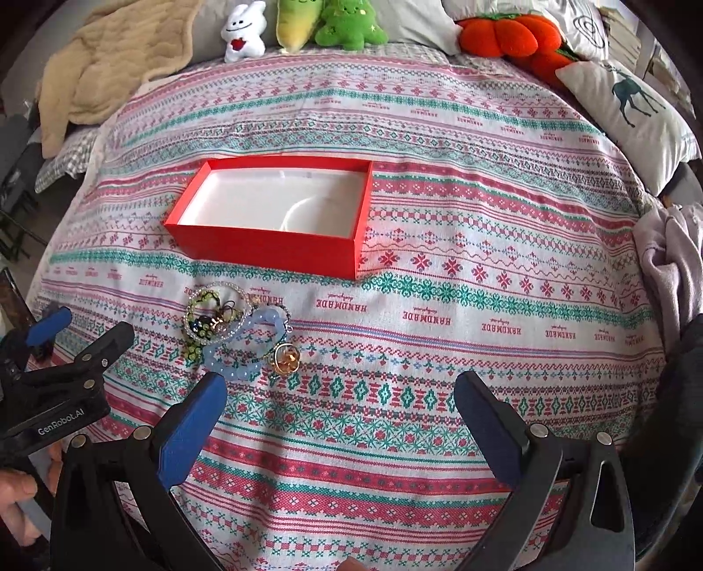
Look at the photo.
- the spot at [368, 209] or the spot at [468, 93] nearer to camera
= spot at [368, 209]
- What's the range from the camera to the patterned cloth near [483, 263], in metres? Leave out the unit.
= 0.228
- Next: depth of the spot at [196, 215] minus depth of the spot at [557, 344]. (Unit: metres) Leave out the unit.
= 0.040
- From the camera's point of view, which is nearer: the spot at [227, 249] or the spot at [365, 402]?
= spot at [365, 402]
